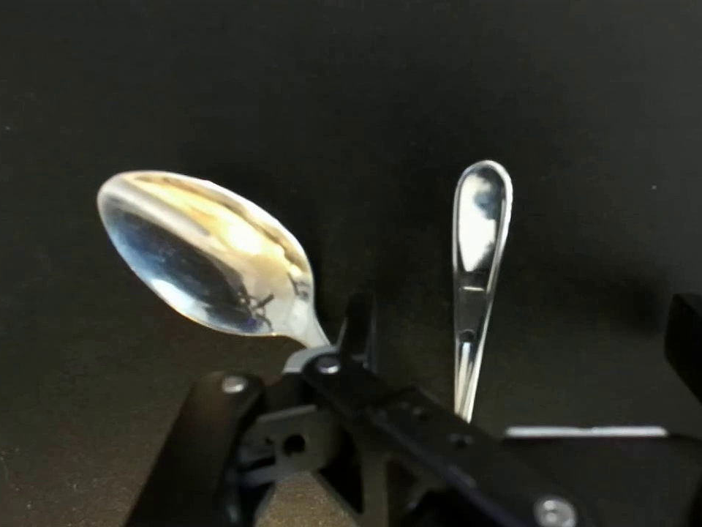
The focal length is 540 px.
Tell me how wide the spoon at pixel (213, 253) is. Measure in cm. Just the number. 3.6
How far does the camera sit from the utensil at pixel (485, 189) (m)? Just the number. 0.161
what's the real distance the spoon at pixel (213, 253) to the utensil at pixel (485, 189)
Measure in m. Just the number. 0.079
